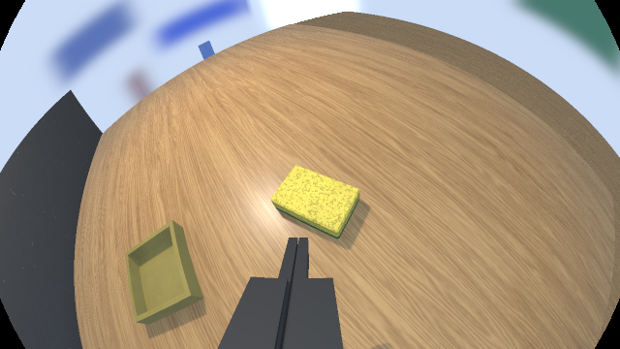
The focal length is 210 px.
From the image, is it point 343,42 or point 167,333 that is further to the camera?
point 343,42

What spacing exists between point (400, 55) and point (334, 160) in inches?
17.89

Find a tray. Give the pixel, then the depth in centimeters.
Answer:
(161, 274), 22.3 centimeters

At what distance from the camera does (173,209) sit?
29.4cm

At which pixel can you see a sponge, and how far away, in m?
[317, 200], 0.238 m

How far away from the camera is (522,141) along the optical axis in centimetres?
26.0

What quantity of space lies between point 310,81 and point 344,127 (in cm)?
19.1

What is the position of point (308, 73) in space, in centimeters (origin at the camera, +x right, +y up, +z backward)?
(-0.4, 26.0, -49.1)

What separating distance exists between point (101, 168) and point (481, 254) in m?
0.96

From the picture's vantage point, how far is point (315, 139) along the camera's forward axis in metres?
0.34

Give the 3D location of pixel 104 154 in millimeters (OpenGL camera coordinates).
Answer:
(-770, 74, -501)

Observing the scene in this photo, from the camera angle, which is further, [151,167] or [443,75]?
[443,75]

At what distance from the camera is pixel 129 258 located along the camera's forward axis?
0.22m

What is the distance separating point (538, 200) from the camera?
0.620ft

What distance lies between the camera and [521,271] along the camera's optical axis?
145mm

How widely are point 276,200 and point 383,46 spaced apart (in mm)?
623

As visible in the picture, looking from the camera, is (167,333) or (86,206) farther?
(86,206)

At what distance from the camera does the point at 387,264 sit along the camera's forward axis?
20.3 centimetres

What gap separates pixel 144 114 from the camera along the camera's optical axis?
0.58 meters
